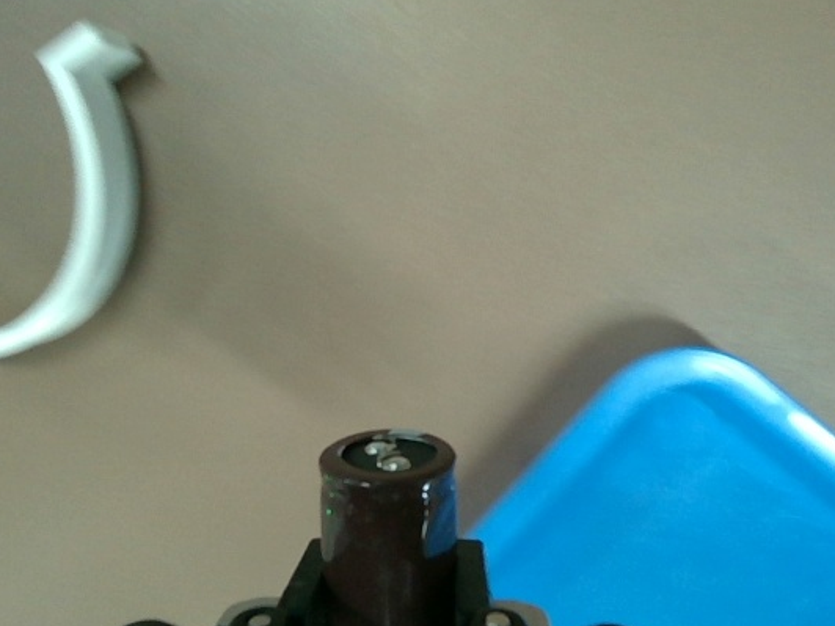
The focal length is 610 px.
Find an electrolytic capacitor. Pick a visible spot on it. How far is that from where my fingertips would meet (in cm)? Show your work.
Where the fingertips would meet: pixel (393, 595), depth ≈ 16.4 cm
Electrolytic capacitor: pixel (383, 585), depth ≈ 12.9 cm
Forward = object depth - fingertip depth = 12.9 - 16.4 = -3.5 cm
Right of the fingertips ≈ 0.0 cm
Down from the fingertips ≈ -1.6 cm
Total distance = sqrt(forward^2 + right^2 + down^2) = sqrt((-3.5)^2 + 0.0^2 + (-1.6)^2) = 3.8 cm
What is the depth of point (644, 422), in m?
0.261
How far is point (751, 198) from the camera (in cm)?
23.4
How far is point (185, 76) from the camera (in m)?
0.246
